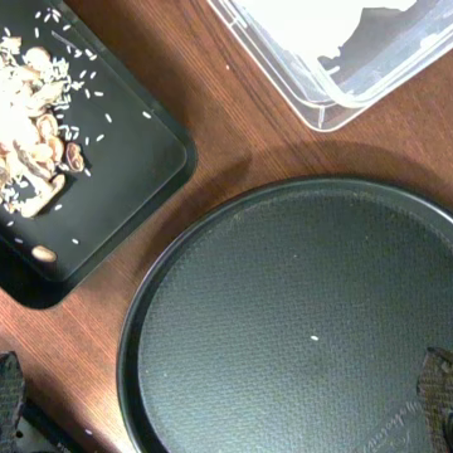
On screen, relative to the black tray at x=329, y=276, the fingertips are lower.
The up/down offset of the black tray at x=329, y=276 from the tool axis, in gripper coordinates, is 0.128 meters down.
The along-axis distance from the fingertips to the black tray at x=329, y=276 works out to 0.239 meters.
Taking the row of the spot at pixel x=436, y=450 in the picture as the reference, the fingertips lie above it.
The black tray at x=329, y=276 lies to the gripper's right.
